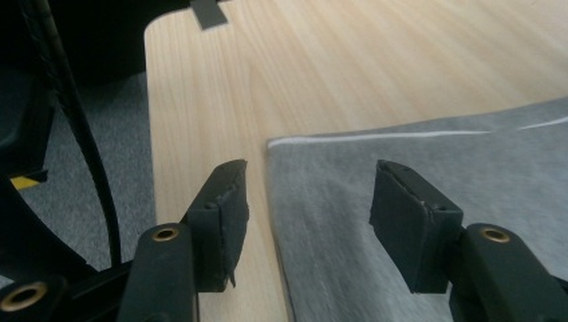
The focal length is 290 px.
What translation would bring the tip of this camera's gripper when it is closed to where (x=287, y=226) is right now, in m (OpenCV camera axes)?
(-0.007, 0.023, 0.020)

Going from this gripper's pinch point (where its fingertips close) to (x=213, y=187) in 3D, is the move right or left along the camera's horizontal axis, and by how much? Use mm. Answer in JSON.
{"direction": "left", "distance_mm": 28}

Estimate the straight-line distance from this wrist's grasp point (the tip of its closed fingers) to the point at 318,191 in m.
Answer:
0.031

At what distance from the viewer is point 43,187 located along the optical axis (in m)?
0.929

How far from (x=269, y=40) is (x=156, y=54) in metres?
0.084

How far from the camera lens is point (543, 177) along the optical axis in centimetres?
13.6

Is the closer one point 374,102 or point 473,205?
point 473,205

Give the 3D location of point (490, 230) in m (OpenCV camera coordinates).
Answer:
(0.047, 0.016, 0.066)

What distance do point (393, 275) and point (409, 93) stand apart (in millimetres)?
107

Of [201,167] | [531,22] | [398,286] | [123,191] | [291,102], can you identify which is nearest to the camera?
[398,286]

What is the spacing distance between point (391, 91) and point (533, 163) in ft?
0.257

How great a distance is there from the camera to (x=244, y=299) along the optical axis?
0.383 feet

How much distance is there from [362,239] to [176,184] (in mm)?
94

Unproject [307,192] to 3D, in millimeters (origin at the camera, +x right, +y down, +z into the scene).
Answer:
(12, 15, 141)

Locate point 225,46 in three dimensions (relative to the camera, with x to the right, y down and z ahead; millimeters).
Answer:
(-42, -83, 211)

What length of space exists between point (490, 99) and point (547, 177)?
0.052 m

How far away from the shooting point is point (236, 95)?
18.2 centimetres

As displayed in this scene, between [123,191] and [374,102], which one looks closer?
[374,102]

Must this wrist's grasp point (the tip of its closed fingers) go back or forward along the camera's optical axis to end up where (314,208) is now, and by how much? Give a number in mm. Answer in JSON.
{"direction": "forward", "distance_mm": 24}

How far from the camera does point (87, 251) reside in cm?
80.2

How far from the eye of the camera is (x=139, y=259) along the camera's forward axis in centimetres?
5.8

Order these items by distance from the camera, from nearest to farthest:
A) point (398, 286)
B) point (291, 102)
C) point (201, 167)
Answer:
point (398, 286) < point (201, 167) < point (291, 102)

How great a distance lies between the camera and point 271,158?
0.504 ft

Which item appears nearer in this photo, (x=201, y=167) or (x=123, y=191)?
(x=201, y=167)

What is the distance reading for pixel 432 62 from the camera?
0.611ft

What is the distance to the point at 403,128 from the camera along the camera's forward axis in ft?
0.521

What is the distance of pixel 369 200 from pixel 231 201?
8.0 centimetres
